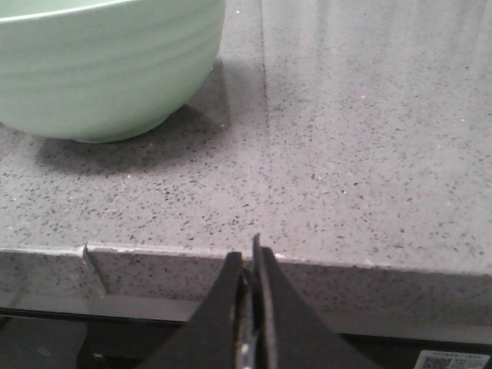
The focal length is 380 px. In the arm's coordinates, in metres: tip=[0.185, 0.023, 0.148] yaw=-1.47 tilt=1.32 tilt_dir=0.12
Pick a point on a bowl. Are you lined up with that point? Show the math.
Bowl: at (94, 71)
Where the gripper would land if lowered straight down: (264, 353)
Error right in the picture ≈ -0.074 m
Error up in the picture ≈ 0.110 m
Picture right, in the arm's axes = (cos(yaw), sin(yaw)) = (cos(-1.47), sin(-1.47)) = (0.101, -0.995)
Picture up, in the arm's axes = (-sin(yaw), cos(yaw)) = (0.995, 0.101)
Move = error right × picture right + error up × picture up = -0.074 × (0.101, -0.995) + 0.110 × (0.995, 0.101) = (0.102, 0.085) m
Goal = tip + move = (0.185, 0.023) + (0.102, 0.085) = (0.287, 0.108) m
Length of the move = √(0.102² + 0.085²) = 0.133 m
Lined up (within 0.02 m)? 0.133 ≥ 0.02, so no
